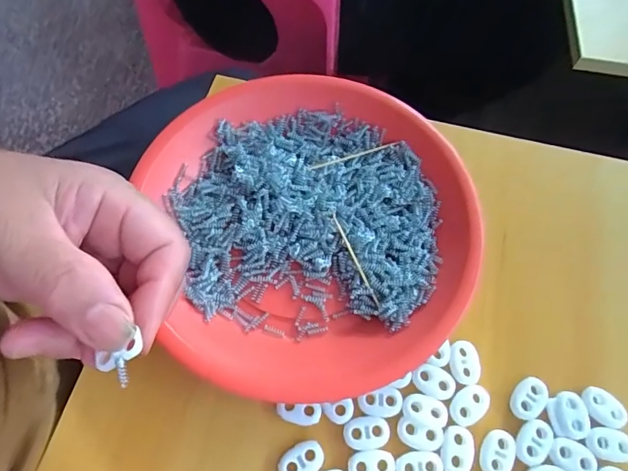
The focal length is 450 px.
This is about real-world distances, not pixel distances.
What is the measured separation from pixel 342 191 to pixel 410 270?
2.47 inches

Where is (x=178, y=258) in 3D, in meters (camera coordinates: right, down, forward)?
(-0.054, 0.009, 0.178)

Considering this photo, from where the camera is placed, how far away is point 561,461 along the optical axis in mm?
218

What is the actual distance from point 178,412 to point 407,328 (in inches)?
4.84

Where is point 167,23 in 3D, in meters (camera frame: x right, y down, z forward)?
(-0.207, -0.300, 0.636)

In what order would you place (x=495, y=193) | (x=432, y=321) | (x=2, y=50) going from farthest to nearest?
(x=2, y=50) → (x=495, y=193) → (x=432, y=321)

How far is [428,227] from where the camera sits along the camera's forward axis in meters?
0.259

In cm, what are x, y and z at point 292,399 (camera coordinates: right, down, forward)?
(-1.0, 7.6, 20.7)

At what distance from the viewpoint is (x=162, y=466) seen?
216 millimetres

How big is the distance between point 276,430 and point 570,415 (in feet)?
0.486

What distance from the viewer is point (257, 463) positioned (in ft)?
0.711

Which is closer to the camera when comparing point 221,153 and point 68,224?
point 68,224

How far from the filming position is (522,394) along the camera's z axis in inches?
9.06

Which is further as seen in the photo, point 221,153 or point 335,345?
point 221,153

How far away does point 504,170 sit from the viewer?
0.329 meters

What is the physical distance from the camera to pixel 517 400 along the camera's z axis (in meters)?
0.230

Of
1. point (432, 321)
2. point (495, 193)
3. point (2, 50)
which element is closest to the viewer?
point (432, 321)

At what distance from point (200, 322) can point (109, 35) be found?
3.716 ft

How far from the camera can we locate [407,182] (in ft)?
0.884

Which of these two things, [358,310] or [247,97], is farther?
[247,97]

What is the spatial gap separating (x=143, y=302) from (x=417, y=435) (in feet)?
0.477

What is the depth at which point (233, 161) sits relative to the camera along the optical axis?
10.88 inches

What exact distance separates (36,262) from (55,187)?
3.2 cm
